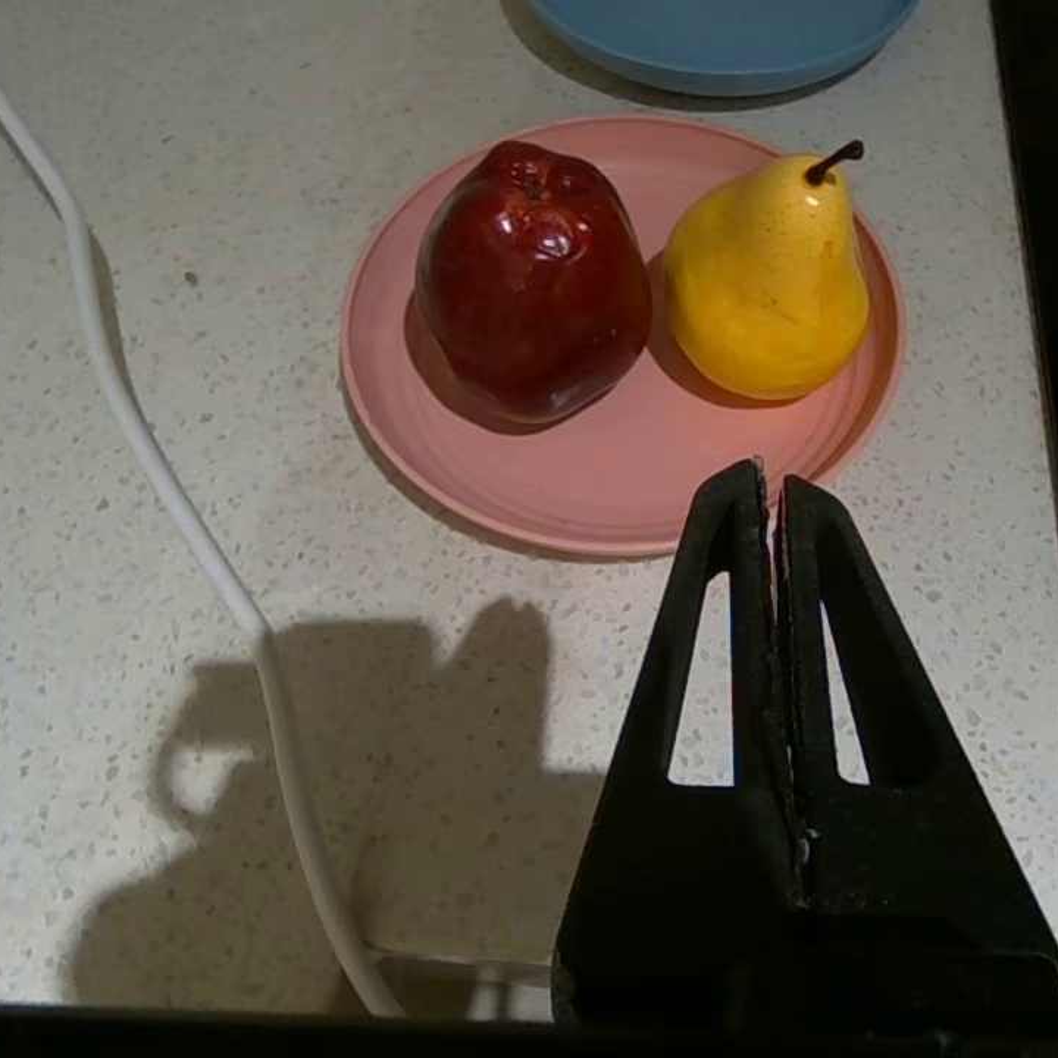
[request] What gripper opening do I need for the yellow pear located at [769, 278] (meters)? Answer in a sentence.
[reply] From the image, the width of the yellow pear located at [769, 278] is estimated at 0.064 m.
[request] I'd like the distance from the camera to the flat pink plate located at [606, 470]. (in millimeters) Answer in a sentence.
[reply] The depth of the flat pink plate located at [606, 470] is 328 mm.
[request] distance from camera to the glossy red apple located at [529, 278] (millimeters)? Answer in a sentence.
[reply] From where the picture was taken, the glossy red apple located at [529, 278] is about 274 mm away.
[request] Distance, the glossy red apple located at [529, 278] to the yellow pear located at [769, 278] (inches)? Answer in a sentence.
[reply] The distance separating the glossy red apple located at [529, 278] and the yellow pear located at [769, 278] is roughly 2.9 in.
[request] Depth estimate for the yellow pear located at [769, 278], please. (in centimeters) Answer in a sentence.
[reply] The yellow pear located at [769, 278] appears at a camera distance of 29.2 cm.
